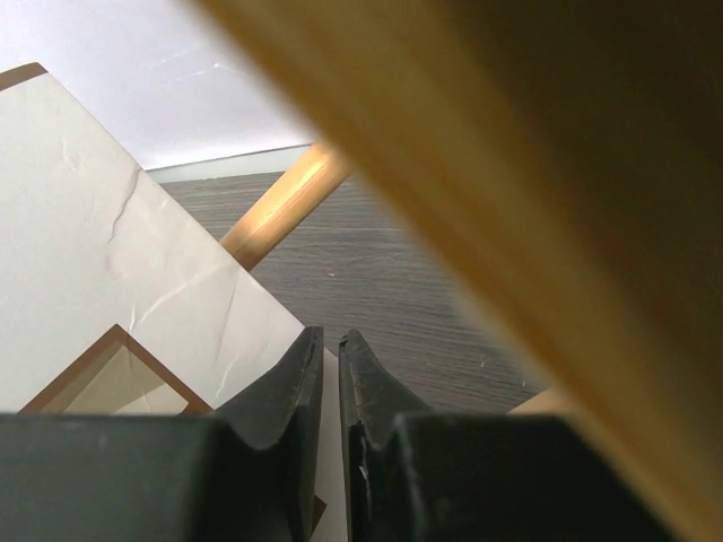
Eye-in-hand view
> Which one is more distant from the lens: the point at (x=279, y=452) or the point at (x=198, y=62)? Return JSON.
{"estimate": "point at (x=198, y=62)"}
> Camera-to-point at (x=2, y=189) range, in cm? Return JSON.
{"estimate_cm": 10.3}
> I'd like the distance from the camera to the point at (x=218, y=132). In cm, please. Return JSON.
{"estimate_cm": 36.6}
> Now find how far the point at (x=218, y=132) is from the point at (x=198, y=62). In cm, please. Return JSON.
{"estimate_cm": 9.6}
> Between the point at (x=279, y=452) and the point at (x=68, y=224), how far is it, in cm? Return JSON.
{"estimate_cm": 8.1}
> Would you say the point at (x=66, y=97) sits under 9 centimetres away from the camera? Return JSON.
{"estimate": false}
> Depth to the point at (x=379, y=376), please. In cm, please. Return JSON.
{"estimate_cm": 10.2}
